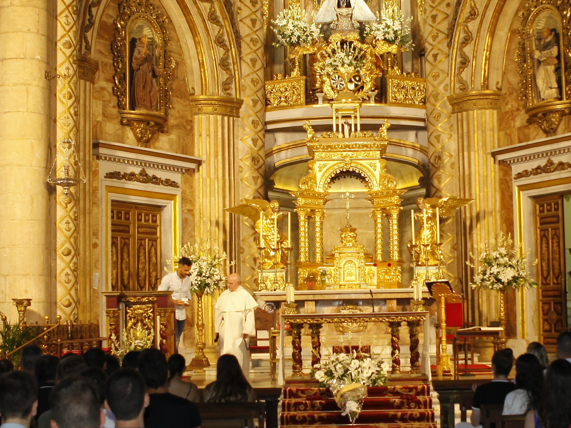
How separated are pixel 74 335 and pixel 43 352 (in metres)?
1.39

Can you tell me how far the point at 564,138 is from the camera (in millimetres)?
16356

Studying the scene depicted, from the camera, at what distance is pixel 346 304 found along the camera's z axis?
15642 millimetres

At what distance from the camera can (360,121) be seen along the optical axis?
19.3 metres

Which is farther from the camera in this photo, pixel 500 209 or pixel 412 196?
pixel 412 196

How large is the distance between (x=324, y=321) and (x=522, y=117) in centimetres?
715

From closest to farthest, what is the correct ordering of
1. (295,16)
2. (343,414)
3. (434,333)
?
1. (343,414)
2. (434,333)
3. (295,16)

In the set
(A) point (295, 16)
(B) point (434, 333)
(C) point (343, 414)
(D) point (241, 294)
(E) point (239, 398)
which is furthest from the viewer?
(A) point (295, 16)

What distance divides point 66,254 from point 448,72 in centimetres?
846

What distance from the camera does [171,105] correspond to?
730 inches

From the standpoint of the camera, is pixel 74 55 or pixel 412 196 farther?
pixel 412 196

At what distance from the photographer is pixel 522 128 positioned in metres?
17.8

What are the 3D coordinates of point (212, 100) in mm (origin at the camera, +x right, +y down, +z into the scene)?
(-1388, -2171, 18646)

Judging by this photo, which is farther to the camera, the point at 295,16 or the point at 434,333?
the point at 295,16

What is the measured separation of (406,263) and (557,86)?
5611 mm

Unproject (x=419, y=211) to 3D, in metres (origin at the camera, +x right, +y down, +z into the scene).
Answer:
(2.52, -0.05, 18.05)

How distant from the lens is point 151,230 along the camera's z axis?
58.9 feet

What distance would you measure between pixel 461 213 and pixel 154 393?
512 inches

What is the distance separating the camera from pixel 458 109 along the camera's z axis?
18551mm

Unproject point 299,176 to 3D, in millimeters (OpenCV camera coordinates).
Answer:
(317, -832, 21312)

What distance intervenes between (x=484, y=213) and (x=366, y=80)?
12.0 feet

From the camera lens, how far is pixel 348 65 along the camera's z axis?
1929 centimetres

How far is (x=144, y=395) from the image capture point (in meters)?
4.33
